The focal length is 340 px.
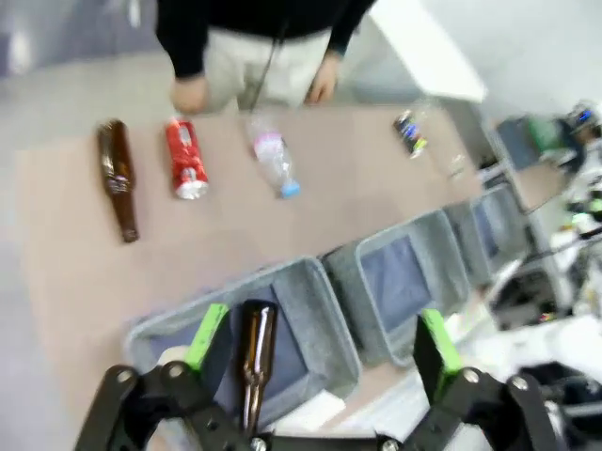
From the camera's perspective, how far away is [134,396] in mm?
84

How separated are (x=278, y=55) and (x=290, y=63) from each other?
3.5cm

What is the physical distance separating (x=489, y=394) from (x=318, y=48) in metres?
0.698

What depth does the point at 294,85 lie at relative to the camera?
2.241ft

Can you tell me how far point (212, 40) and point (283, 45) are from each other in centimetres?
13.9

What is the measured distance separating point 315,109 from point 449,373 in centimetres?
69.1

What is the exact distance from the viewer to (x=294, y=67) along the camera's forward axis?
0.637 metres

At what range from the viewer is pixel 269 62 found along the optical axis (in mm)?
607

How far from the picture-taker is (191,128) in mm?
512

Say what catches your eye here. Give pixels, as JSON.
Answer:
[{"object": "red can", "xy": [186, 158]}]

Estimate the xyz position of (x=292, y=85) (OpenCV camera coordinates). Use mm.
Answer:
(-34, -343, 681)

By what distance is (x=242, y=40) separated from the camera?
1.817 ft

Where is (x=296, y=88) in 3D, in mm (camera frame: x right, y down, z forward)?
(-24, -340, 693)

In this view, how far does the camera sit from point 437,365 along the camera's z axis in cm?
10.7

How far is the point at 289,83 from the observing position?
674 mm
